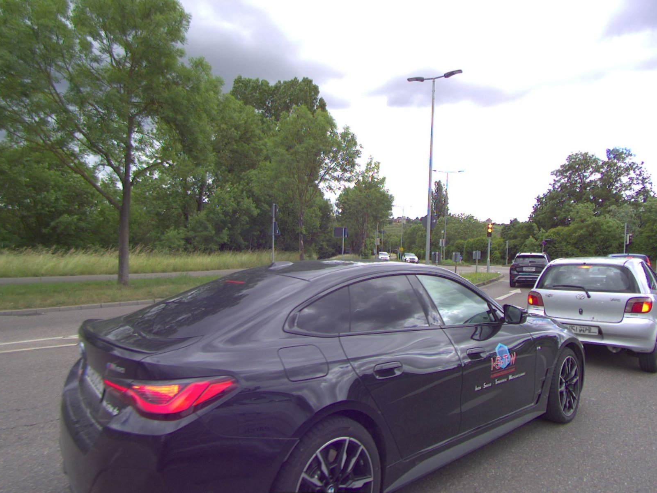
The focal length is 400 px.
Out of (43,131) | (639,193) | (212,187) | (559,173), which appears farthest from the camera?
(559,173)

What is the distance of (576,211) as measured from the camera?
43330mm

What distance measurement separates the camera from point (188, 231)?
32.2 metres

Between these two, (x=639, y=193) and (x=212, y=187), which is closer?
(x=212, y=187)

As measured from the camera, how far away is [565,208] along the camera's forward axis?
2026 inches

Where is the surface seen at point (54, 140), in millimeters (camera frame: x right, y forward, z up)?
(-9516, 13889, 3525)

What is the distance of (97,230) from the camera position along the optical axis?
47.6 m

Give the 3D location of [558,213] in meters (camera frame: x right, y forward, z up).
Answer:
(28.59, 50.98, 3.89)

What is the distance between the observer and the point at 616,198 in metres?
51.3

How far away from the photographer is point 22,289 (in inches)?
452

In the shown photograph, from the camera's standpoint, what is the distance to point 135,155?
54.3 feet

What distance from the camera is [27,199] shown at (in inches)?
1369

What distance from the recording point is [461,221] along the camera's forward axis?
7760cm

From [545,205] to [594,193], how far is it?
570cm

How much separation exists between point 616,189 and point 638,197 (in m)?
2.89

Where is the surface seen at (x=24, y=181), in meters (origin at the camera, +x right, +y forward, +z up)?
(-25.57, 33.48, 5.25)

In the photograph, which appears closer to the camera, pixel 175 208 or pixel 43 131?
pixel 43 131

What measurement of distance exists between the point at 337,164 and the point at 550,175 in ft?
139

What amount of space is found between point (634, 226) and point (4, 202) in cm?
6298

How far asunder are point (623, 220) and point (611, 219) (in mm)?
1935

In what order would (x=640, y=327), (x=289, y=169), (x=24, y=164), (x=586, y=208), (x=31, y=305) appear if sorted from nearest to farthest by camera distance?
(x=640, y=327)
(x=31, y=305)
(x=289, y=169)
(x=24, y=164)
(x=586, y=208)

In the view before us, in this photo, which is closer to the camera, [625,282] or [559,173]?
[625,282]

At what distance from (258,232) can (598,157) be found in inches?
1614
